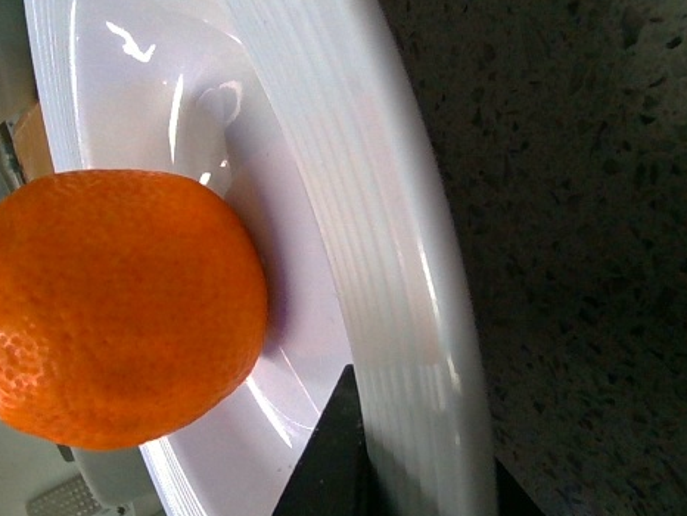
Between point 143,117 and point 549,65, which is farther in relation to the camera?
point 143,117

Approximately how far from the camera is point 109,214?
132 millimetres

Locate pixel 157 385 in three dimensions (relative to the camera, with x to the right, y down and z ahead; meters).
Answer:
(-0.041, 0.028, 0.128)

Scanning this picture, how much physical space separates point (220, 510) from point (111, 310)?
92 mm

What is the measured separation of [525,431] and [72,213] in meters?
0.107

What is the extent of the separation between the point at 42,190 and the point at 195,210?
36 mm

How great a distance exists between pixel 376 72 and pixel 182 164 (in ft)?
0.428

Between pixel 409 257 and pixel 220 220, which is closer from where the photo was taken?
pixel 409 257

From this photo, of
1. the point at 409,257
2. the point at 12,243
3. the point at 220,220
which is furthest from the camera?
the point at 220,220

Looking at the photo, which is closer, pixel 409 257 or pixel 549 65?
pixel 409 257

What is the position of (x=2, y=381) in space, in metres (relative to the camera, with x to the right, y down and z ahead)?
(-0.072, 0.026, 0.121)

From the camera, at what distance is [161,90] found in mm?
165

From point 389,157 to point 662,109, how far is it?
0.042 metres

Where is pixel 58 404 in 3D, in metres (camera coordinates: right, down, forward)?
(-0.060, 0.031, 0.122)

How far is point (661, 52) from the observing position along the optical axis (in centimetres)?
7.4

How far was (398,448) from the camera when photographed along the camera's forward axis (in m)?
0.070

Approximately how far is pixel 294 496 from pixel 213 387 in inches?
2.93

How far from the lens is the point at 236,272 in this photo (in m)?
0.143

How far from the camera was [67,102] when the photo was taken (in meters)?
0.191

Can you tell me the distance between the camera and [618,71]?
0.078 metres

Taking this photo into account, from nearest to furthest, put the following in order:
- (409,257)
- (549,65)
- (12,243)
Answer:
(409,257) → (549,65) → (12,243)

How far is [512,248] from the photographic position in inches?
3.99

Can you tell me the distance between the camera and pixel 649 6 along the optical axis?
0.073m
